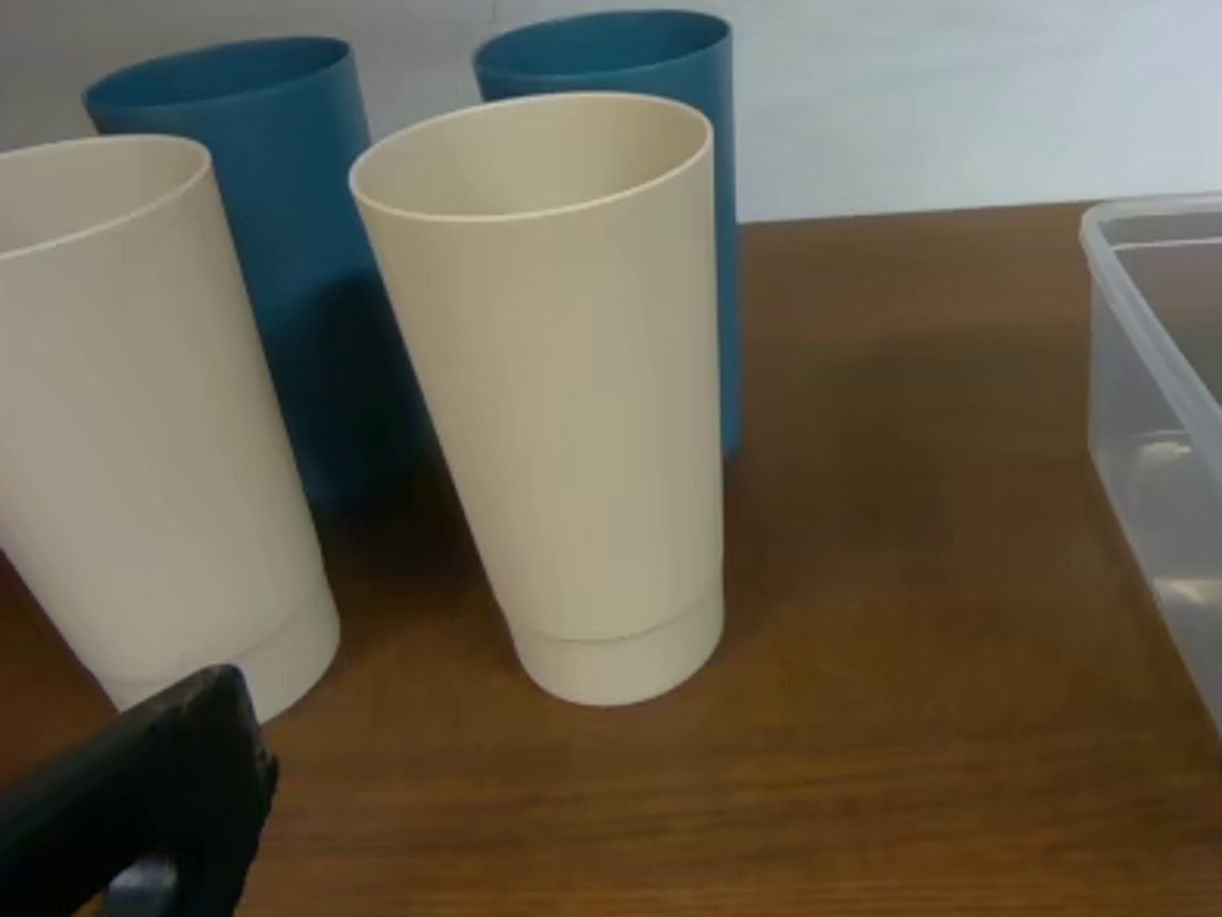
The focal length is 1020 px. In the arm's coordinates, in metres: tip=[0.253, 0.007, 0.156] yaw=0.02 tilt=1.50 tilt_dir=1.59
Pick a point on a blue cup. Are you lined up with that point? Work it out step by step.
Blue cup: at (260, 95)
Spot straight below the gripper: below the image
Gap right in the image ≈ -0.160 m
Gap up in the image ≈ 0.257 m
Image right, in the arm's axes = (cos(yaw), sin(yaw)) = (cos(0.02), sin(0.02)) = (1.000, 0.020)
Image up, in the arm's axes = (-sin(yaw), cos(yaw)) = (-0.020, 1.000)
Move = gap right * image right + gap up * image up = -0.160 * (1.000, 0.020) + 0.257 * (-0.020, 1.000) = (-0.165, 0.254) m
Target = tip + move = (0.253, 0.007) + (-0.165, 0.254) = (0.088, 0.261) m
Distance to move = sqrt((-0.165)^2 + 0.254^2) = 0.303 m
Lined up (within 0.02 m)? 0.303 >= 0.02, so no
